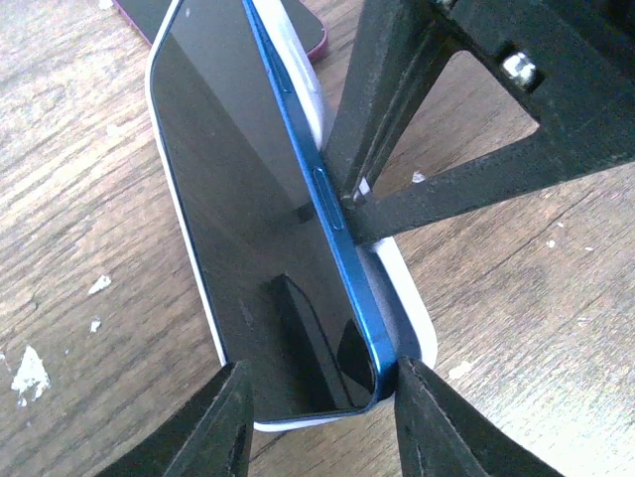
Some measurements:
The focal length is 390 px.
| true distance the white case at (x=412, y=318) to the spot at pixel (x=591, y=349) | 0.086 m. |
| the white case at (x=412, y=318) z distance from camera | 0.099 m. |
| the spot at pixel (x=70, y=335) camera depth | 0.158 m. |
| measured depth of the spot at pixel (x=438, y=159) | 0.166 m. |
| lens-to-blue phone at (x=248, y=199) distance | 0.121 m. |
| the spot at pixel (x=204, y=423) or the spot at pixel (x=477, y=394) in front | The spot at pixel (x=204, y=423). |
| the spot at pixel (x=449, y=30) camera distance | 0.094 m. |
